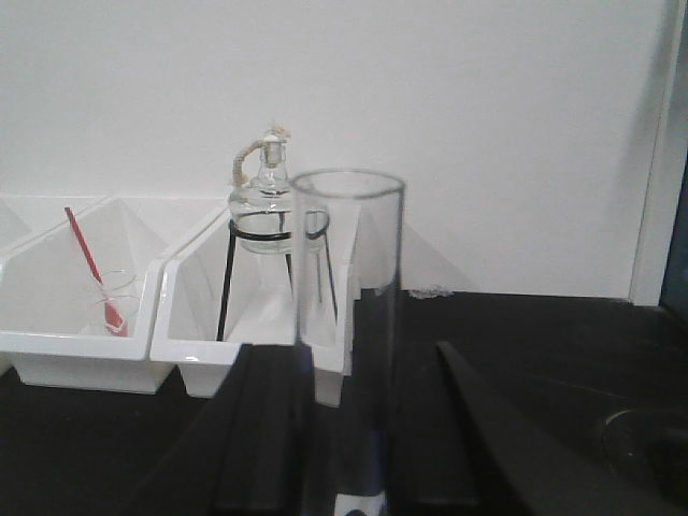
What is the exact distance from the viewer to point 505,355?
0.495 metres

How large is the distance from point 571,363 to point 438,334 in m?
0.121

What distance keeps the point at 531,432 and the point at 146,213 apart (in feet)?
1.990

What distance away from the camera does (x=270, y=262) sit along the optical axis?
1.999ft

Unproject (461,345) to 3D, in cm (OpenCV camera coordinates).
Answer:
(11.2, 9.9, 51.5)

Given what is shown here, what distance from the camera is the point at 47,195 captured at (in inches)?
25.64

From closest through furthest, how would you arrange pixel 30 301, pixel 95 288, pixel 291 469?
1. pixel 291 469
2. pixel 30 301
3. pixel 95 288

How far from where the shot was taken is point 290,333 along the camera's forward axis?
542 millimetres

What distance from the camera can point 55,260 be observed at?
1.704ft

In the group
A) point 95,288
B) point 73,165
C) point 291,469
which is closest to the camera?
point 291,469

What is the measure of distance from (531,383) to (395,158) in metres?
0.258

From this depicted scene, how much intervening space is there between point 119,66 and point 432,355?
0.572m

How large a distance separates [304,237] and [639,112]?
50.1cm

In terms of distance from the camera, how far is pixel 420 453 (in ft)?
0.269

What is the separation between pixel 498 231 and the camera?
579 mm

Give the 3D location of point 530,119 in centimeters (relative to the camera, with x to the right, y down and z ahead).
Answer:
(18.2, -12.2, 53.0)

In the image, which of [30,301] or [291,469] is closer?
[291,469]

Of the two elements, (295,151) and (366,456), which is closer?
(366,456)

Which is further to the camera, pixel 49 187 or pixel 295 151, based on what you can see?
pixel 49 187

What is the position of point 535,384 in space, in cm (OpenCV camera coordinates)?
(16.1, 12.0, 45.6)

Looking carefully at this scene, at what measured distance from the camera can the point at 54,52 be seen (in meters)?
0.579

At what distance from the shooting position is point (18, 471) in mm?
390

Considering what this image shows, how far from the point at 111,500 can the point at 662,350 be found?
470mm
